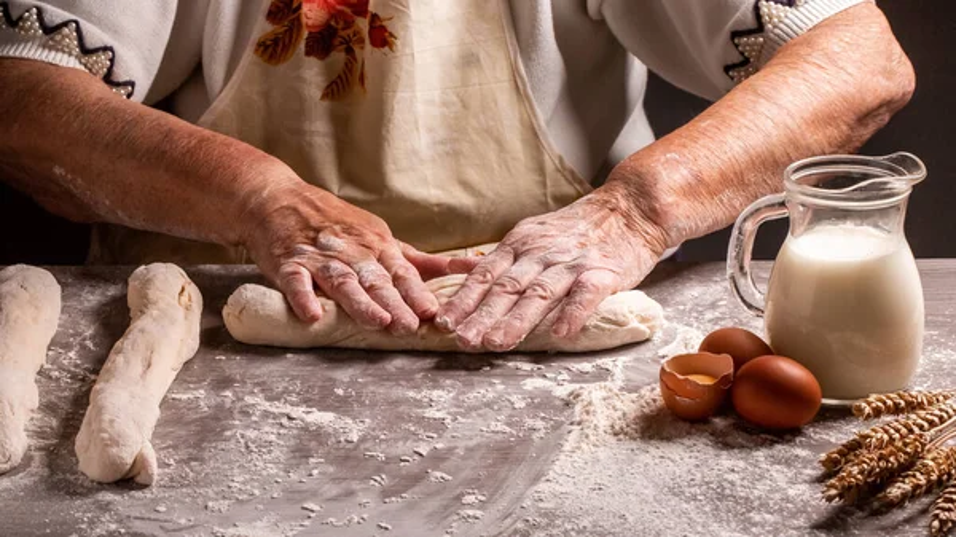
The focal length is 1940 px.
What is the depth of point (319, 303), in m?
1.381
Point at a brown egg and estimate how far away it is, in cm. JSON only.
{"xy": [776, 392], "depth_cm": 121.2}
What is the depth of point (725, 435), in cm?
122.6
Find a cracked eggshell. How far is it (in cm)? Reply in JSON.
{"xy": [697, 384], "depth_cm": 123.1}
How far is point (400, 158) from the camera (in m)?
1.660
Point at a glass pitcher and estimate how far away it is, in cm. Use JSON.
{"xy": [838, 271], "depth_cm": 121.4}
